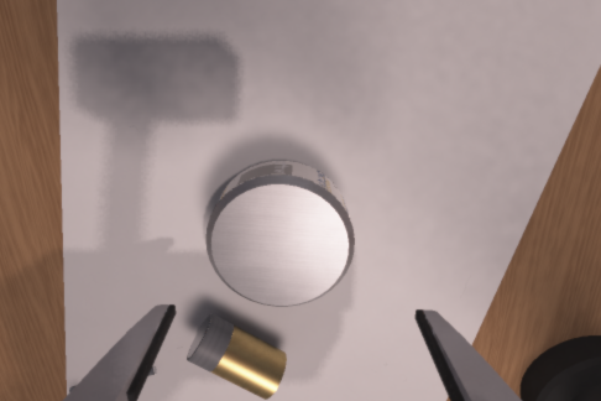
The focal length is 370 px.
Question: How much farther forward along the tool axis is the battery at pixel [238, 357] than the fingertips in m? Reply in plain English.
Answer: The battery at pixel [238, 357] is 0.071 meters ahead.

Question: To reach the surface at [41, 61], how far do I go left or right, up or down, forward or back in m? Reply in plain English.
Answer: The surface at [41, 61] is 0.147 meters left, 0.086 meters up and 0.103 meters forward.

Question: How much up or down, in tool terms, separates the jaws' aim from the battery at pixel [238, 357] in m? Reply in plain English.
Answer: It's 0.097 meters down.

Question: how far left-right is the can at pixel [281, 234] relative to the hand
Report lengths in m. Reply in plain English.
Answer: Around 0.008 meters left.

Question: does the tool need to go right to center on the battery at pixel [238, 357]
Return a boolean.
Answer: False

Question: What horizontal-and-vertical displacement aligns the gripper with the surface at [586, 83] in m? Reply in plain English.
Answer: Move 0.161 meters right and 0.075 meters up to align with the surface at [586, 83].

